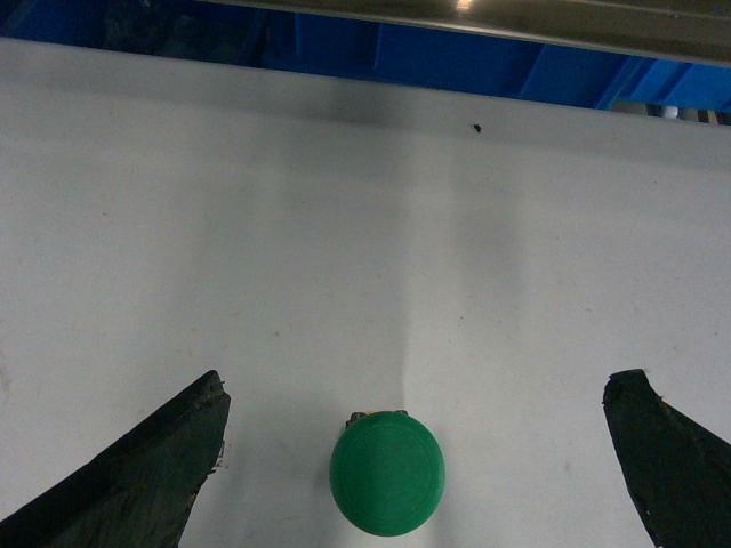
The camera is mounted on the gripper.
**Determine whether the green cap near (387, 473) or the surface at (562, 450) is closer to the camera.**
The green cap near (387, 473).

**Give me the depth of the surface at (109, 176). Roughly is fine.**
26 cm.

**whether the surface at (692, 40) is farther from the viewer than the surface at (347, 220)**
Nope.

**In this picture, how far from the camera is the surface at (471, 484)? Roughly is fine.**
21 cm.

